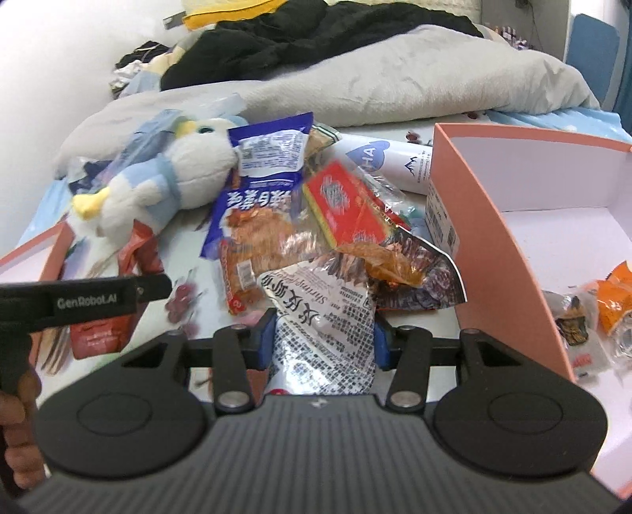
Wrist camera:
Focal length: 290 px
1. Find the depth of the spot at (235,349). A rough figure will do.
3 inches.
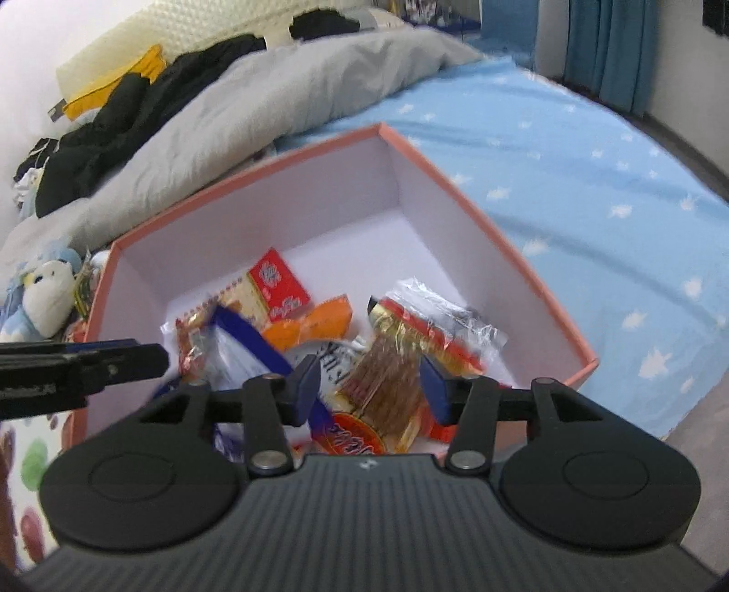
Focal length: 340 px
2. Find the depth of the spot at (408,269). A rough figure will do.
14 inches.
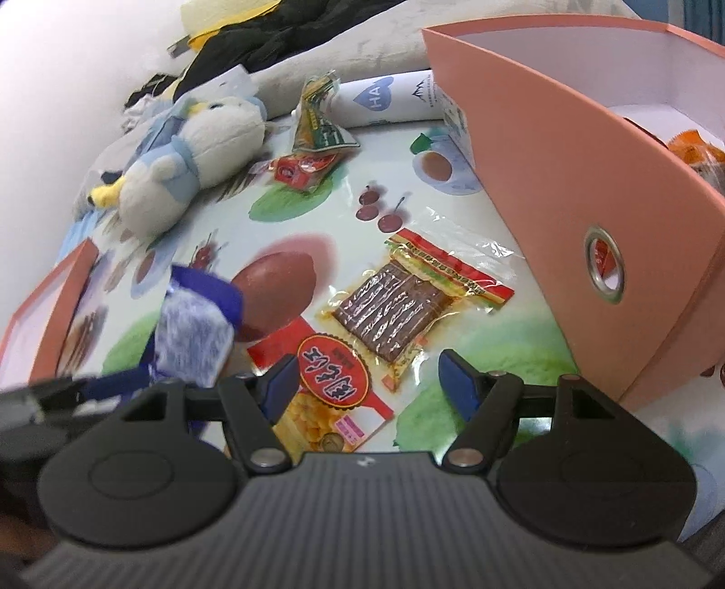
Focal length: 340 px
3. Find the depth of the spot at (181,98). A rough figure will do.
13 inches.
